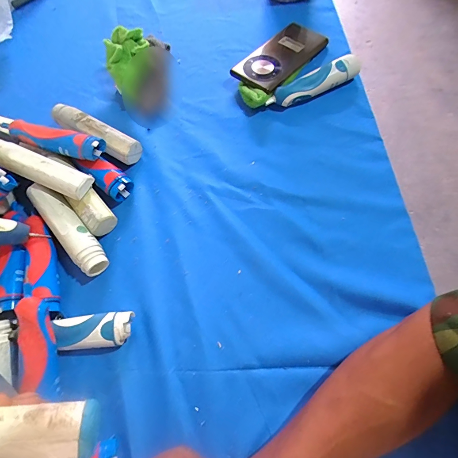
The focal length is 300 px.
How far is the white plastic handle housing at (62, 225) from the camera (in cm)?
37.3
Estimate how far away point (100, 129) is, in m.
0.413
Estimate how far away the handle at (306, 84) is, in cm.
45.1
